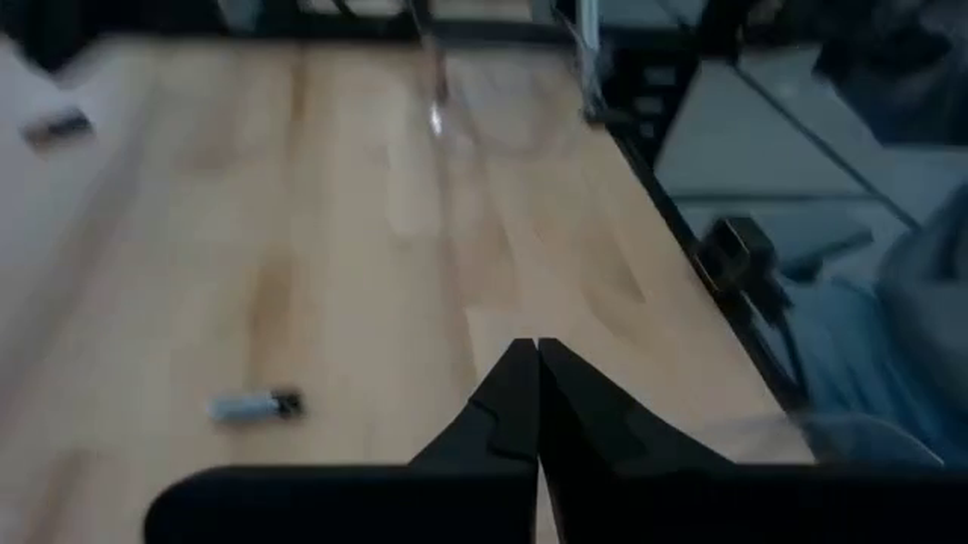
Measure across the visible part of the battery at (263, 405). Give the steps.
True size ≈ 5.1 cm
Edges: (209, 411), (302, 401)
Size in pixels = √((302 - 209)² + (411 - 401)²) = 94 px
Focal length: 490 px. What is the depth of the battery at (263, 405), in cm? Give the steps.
Distance from the camera = focal length · true size / size in pixels = 490 · 5.1 / 94 = 26.6 cm
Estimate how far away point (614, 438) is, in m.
0.06
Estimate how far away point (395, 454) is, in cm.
27.2
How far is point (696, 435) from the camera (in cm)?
30.0
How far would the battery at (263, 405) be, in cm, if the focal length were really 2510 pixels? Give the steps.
Distance from the camera = focal length · true size / size in pixels = 2510 · 5.1 / 94 = 136.2 cm
